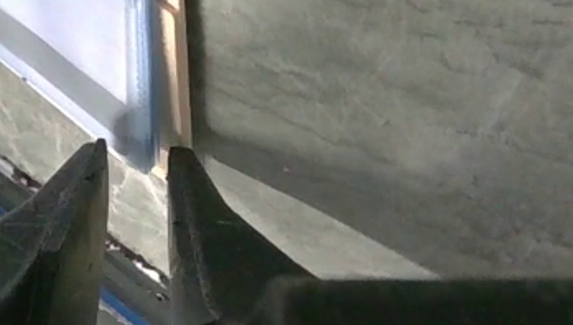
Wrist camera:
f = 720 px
farther one between the surface at <56, 273> and the surface at <290, 208>	The surface at <290, 208>.
range to the surface at <81, 198>	0.105 m.
viewer distance to the surface at <435, 63>	0.095 m.
the surface at <256, 172> distance to camera	0.147 m.
the surface at <290, 208>–the surface at <256, 172> distance	0.010 m.
